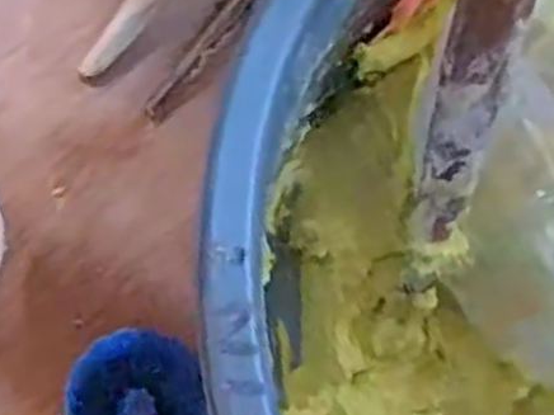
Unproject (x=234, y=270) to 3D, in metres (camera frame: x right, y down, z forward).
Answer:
(-0.014, 0.019, 0.266)

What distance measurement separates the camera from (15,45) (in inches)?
17.41

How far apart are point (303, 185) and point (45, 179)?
5.30 inches

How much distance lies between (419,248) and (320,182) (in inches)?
3.56

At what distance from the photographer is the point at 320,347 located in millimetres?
425

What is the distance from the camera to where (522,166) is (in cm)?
35.9

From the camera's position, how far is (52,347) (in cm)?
41.8

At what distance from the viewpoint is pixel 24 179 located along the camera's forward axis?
0.43m

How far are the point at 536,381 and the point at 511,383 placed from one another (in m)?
0.01

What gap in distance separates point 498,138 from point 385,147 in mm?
79

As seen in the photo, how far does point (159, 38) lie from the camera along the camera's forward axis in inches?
17.66

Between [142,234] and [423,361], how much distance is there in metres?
0.15

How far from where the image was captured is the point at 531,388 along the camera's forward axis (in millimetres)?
410

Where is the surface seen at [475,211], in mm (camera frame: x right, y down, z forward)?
(81, 1, 380)

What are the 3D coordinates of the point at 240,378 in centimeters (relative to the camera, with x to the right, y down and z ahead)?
(-1.1, 5.0, 26.0)

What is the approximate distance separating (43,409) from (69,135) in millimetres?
139

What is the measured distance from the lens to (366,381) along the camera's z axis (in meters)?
0.42

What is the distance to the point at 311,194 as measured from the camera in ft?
1.49
